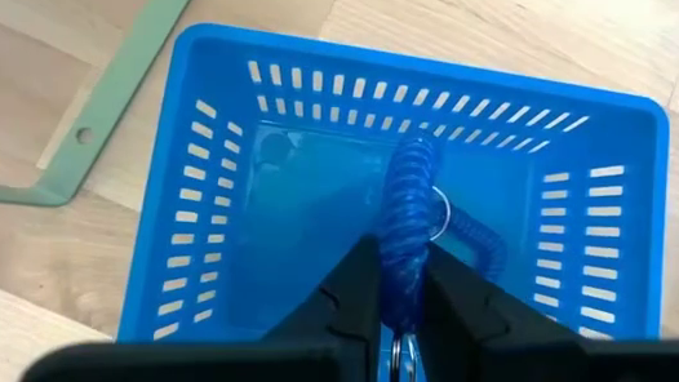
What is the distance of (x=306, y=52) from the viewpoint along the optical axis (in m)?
0.12

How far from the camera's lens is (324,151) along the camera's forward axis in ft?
0.56

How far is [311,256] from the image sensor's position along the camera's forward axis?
6.63 inches

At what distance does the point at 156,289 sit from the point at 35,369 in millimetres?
87

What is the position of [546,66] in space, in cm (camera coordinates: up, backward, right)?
(5.6, -18.3, 9.3)

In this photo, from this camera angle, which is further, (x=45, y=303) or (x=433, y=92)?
(x=45, y=303)

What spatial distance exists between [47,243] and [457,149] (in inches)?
6.60

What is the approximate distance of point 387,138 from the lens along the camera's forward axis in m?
0.17

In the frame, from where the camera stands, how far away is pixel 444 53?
0.594 feet

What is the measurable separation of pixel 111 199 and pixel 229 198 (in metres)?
0.05

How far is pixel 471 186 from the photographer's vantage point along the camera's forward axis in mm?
172

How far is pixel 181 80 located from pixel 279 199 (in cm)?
6.6

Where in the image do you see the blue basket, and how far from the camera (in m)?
(207, 212), 0.144 m

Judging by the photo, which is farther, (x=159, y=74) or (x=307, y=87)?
(x=159, y=74)

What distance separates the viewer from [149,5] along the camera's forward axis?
0.18 metres

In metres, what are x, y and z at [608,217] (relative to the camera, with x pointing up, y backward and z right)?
(-0.009, -0.139, 0.092)

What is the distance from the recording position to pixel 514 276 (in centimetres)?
16.8

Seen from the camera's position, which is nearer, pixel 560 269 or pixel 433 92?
pixel 433 92
